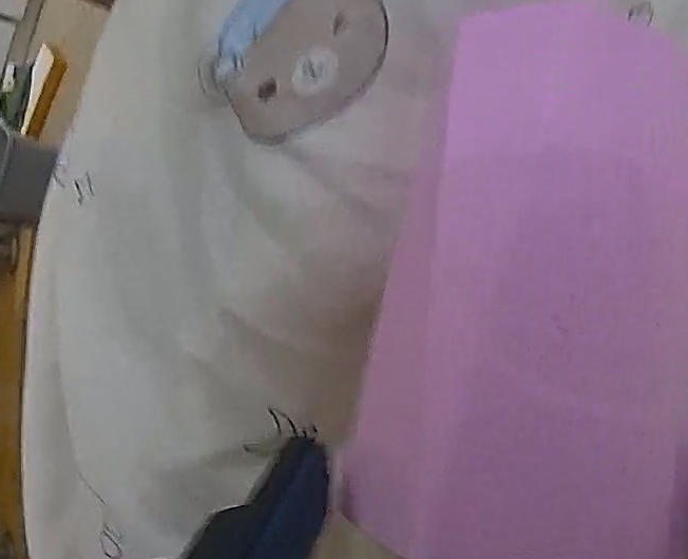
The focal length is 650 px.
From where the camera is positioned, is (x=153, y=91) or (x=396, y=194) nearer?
(x=396, y=194)

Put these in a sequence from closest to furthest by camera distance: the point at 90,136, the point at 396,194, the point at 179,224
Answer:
the point at 396,194 < the point at 179,224 < the point at 90,136

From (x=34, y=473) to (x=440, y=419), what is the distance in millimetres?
183

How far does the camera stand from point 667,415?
3.54 inches

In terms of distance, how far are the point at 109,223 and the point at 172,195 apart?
1.16 inches

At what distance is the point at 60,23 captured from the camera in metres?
1.816

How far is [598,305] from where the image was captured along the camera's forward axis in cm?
9.2

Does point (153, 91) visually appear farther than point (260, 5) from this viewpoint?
Yes

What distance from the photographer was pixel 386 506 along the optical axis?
0.101 metres

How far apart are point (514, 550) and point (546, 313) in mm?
36

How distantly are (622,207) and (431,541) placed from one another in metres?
0.060

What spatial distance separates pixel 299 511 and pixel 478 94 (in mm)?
75

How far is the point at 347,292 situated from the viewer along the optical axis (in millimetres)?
155

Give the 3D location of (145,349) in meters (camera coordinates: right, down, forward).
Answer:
(-0.057, 0.019, 0.179)

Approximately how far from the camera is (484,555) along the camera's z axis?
0.090 meters

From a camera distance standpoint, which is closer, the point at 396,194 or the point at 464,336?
the point at 464,336

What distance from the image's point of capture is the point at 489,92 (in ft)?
0.344

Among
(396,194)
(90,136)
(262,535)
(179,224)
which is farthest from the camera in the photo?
(90,136)

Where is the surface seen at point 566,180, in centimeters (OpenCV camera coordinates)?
(3.4, -1.6, 9.6)

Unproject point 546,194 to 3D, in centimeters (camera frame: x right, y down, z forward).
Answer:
(3.1, -1.3, 9.6)

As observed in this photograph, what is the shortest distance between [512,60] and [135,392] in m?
0.136

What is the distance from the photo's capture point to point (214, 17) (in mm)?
173

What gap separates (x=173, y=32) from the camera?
186mm
